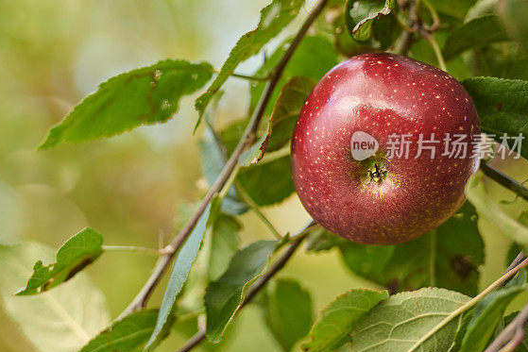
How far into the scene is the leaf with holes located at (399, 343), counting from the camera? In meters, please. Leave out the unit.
0.293
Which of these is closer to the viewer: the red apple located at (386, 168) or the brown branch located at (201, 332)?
red apple
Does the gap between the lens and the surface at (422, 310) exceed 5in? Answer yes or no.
Yes
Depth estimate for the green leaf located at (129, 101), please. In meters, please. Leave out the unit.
0.339
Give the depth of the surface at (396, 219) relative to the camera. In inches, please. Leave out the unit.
11.7
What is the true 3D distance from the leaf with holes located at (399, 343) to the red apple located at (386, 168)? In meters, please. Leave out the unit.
0.065
